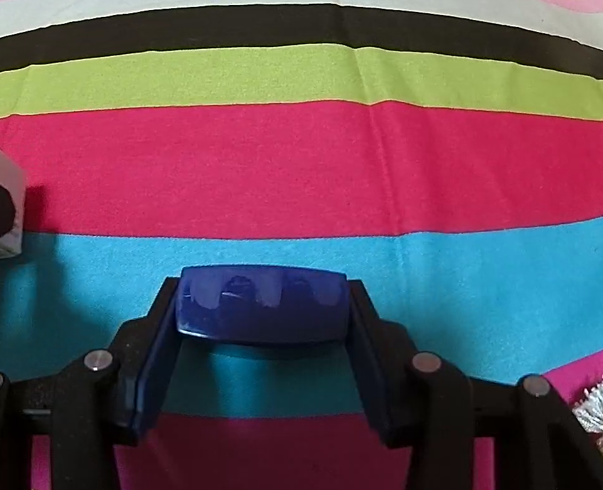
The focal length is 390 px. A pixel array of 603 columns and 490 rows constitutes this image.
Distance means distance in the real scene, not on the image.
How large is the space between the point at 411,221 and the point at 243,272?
0.07 metres

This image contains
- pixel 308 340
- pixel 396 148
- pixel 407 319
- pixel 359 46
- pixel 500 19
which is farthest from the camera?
pixel 500 19

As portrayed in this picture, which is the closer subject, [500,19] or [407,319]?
[407,319]

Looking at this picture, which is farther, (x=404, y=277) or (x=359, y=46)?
(x=359, y=46)

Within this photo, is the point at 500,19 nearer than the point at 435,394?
No

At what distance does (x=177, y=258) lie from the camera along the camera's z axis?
135 millimetres

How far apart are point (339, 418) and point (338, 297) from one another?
44mm

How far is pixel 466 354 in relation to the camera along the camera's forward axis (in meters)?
0.13

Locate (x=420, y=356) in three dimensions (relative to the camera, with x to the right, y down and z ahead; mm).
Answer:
(28, 26, 84)

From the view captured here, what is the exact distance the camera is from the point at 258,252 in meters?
0.14

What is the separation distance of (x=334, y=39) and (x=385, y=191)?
0.10 m

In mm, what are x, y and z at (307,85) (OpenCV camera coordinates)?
(4, -75, 171)

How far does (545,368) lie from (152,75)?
221 mm

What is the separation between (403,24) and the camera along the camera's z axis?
19.8cm

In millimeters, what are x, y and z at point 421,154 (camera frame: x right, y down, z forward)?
(53, -38, 159)

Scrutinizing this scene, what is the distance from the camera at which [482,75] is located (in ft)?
0.60

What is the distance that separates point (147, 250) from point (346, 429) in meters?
0.09

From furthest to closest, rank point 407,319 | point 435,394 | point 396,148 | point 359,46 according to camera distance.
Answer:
point 359,46 → point 396,148 → point 407,319 → point 435,394

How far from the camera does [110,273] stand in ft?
0.43

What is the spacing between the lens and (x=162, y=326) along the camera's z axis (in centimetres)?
9.3

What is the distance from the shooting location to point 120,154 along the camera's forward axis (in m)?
0.15

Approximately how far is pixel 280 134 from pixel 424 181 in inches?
2.51

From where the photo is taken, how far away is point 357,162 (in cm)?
15.6
